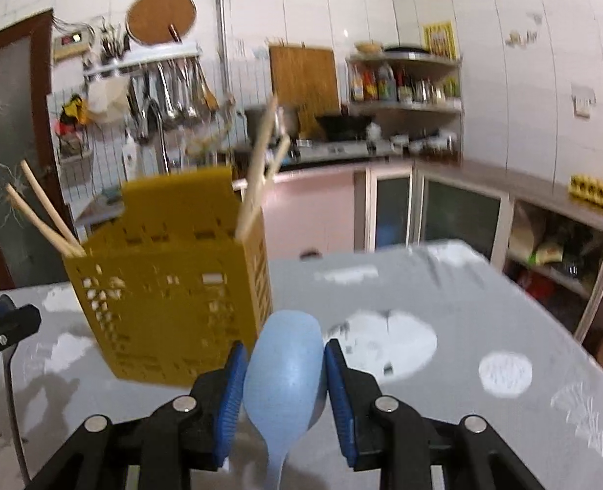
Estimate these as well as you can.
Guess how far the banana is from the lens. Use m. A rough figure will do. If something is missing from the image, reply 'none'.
none
